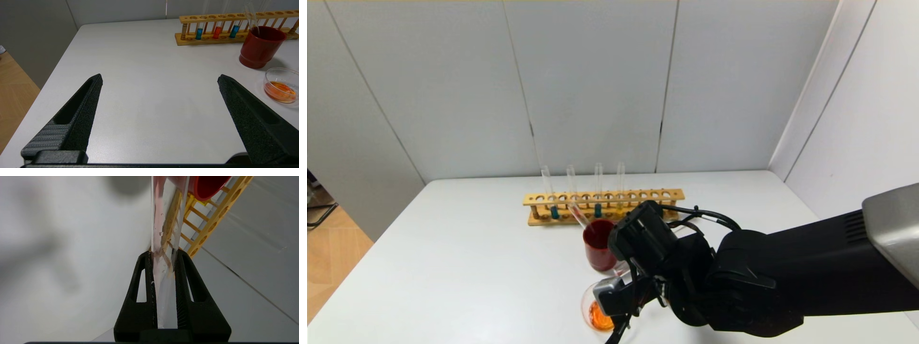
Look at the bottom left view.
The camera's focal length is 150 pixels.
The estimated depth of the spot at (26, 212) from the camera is 137 millimeters.
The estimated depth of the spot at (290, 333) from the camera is 395 millimeters.
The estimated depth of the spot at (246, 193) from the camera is 396 millimeters.
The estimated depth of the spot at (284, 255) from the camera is 370 millimeters.
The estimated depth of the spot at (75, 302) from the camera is 294 millimeters.
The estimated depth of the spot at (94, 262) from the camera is 256 millimeters.
